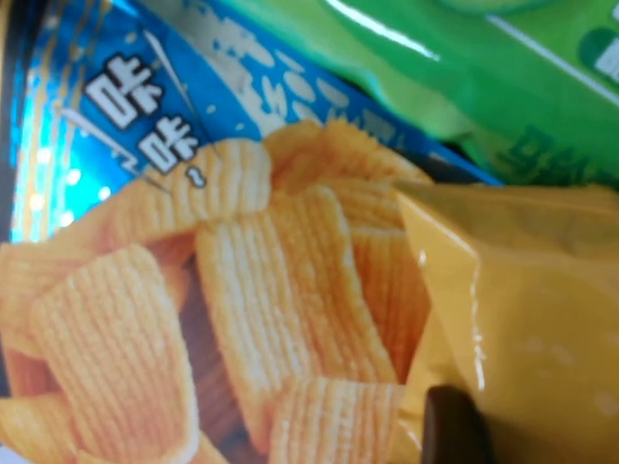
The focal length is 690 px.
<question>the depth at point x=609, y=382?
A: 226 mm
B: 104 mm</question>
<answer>B</answer>
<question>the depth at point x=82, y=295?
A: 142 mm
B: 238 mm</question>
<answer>A</answer>
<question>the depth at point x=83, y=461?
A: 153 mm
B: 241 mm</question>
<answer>A</answer>
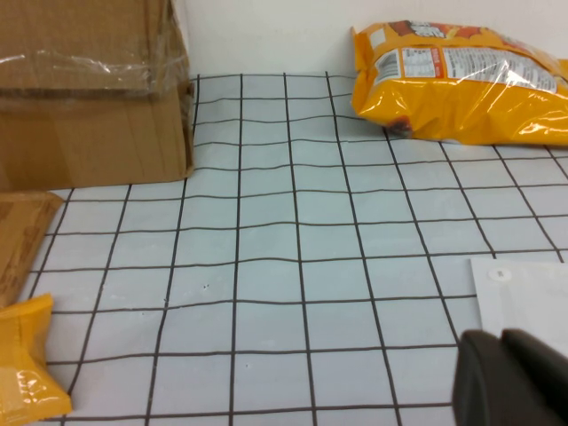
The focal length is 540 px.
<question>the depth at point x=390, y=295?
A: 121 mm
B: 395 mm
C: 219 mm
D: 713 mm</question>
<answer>B</answer>
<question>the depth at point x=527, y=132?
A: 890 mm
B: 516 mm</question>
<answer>B</answer>
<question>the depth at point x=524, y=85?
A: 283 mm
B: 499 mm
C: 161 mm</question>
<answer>B</answer>
